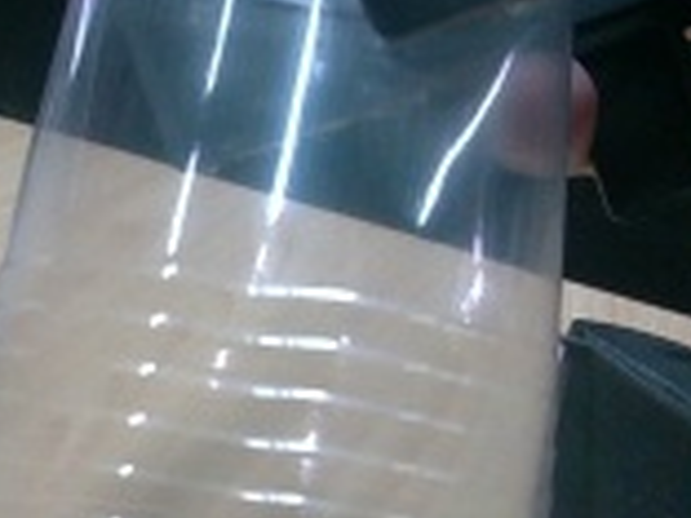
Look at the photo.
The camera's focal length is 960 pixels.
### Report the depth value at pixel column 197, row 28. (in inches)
3.6

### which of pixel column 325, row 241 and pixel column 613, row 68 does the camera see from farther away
pixel column 613, row 68

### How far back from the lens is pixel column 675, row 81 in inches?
6.5

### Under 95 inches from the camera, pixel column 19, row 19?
Yes

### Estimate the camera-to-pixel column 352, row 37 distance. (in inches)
3.6

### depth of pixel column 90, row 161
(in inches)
3.6

